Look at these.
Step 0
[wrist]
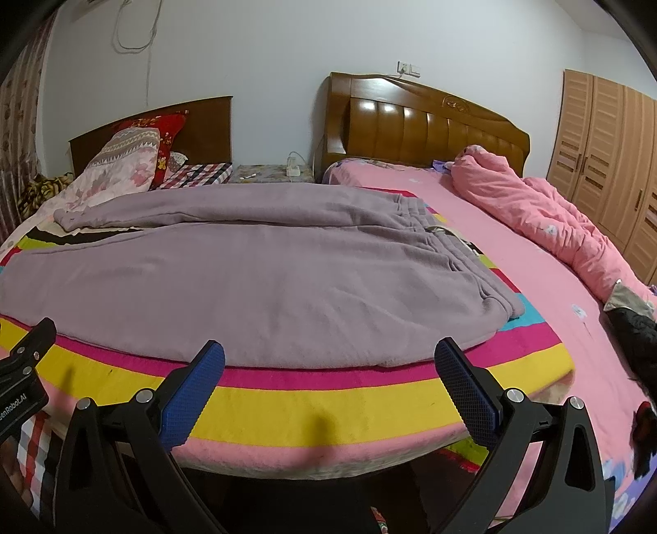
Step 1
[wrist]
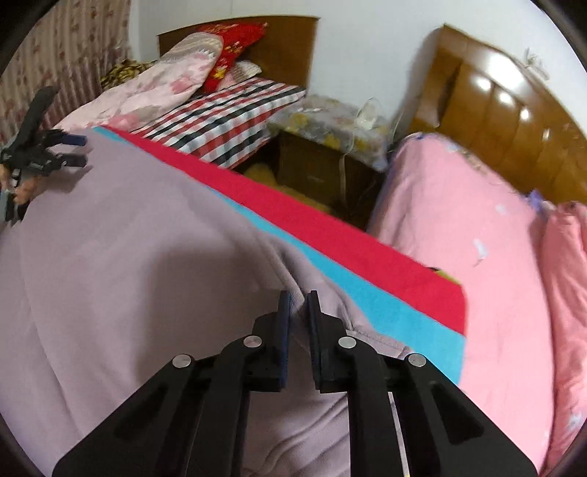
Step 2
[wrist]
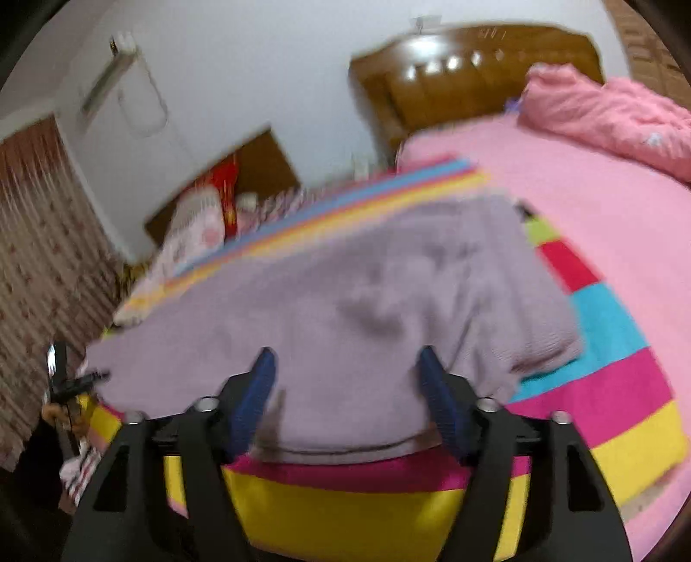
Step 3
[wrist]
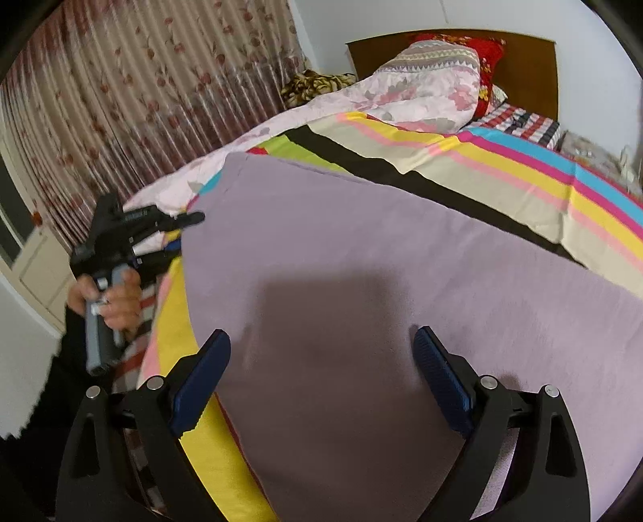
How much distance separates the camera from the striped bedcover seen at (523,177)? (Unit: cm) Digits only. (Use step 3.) 19.4
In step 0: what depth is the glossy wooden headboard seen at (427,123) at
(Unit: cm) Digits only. 134.6
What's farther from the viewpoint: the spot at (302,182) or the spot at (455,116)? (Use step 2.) spot at (302,182)
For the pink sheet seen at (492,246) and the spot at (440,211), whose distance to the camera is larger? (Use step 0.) spot at (440,211)
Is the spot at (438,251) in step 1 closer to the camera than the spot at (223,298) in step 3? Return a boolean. False
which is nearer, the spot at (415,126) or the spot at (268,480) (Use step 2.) spot at (268,480)
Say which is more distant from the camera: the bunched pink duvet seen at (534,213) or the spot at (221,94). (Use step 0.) spot at (221,94)
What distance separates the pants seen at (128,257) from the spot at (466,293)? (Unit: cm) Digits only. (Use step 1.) 44.9
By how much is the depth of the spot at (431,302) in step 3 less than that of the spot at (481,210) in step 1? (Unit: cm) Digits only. 33.5
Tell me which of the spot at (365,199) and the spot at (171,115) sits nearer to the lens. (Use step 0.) spot at (365,199)
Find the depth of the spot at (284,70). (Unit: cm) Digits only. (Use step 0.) 118.2
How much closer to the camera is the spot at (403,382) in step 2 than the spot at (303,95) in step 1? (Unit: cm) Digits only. 92.2
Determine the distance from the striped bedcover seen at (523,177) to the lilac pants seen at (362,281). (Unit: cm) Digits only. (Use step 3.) 23.0
